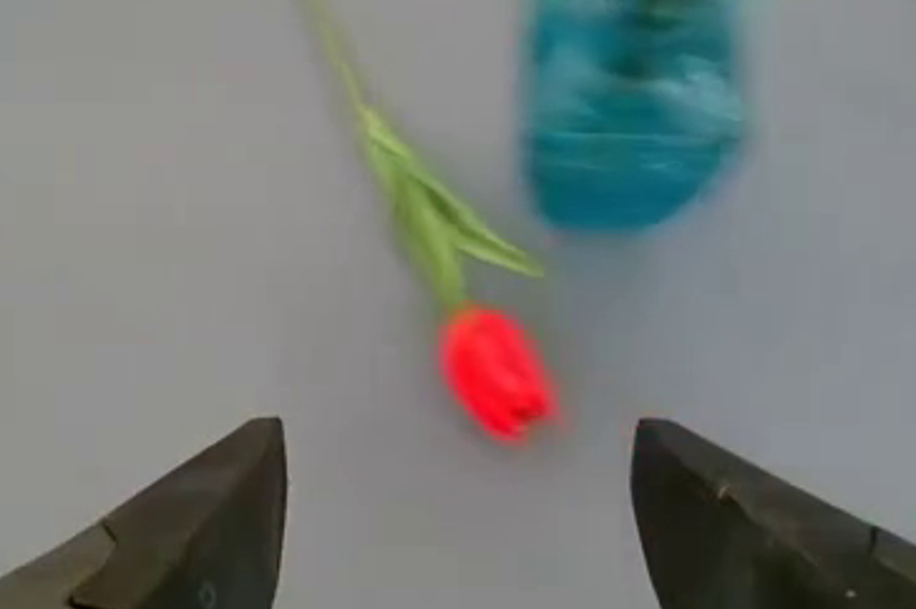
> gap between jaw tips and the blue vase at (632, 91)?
17.3 cm
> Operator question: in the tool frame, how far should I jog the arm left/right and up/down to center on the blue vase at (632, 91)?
right 6.2 cm and up 3.3 cm
